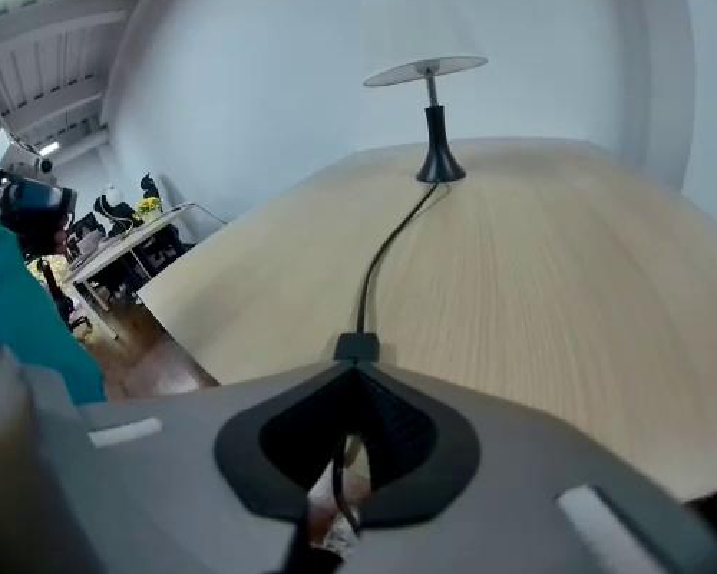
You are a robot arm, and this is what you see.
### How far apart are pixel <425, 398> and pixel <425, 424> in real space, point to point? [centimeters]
1.1 cm.

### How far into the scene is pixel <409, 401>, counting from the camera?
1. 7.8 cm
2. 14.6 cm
1

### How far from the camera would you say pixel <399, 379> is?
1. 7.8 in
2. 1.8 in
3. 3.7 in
3

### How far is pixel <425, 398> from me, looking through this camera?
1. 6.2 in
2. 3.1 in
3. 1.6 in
2

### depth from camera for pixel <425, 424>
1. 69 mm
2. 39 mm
1

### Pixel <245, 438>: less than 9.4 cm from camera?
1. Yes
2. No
1

